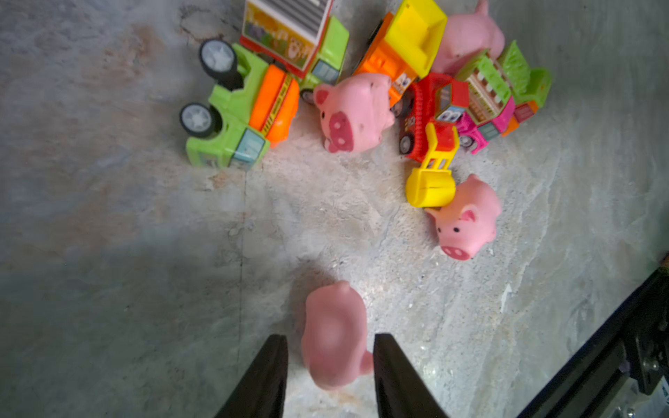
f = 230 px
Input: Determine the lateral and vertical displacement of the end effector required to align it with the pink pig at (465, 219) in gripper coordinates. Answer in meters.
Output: 0.075 m right; 0.026 m up.
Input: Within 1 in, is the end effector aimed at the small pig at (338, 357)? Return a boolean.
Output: True
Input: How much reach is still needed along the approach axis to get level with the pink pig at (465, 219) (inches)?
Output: About 2.1 in.
